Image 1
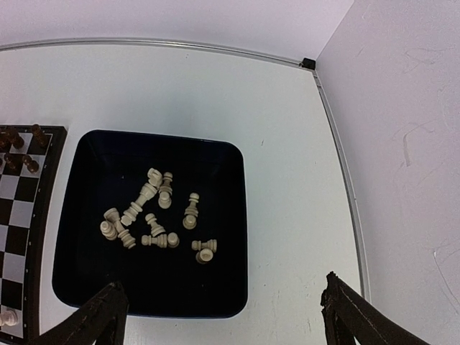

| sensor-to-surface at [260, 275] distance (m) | 0.275 |
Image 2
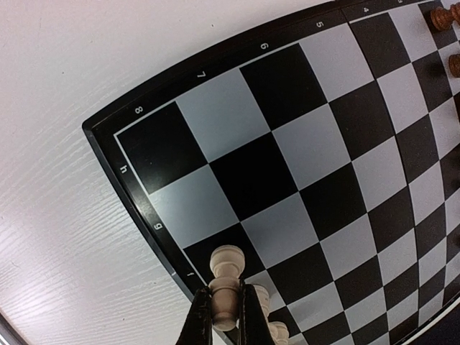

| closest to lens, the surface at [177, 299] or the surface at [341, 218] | surface at [341, 218] |
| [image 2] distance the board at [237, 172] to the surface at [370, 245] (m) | 0.091 |
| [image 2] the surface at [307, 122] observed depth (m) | 0.108 |
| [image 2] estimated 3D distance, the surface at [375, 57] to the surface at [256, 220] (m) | 0.105 |
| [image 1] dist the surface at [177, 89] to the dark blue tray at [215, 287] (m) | 0.286 |
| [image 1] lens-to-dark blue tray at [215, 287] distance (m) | 0.256 |
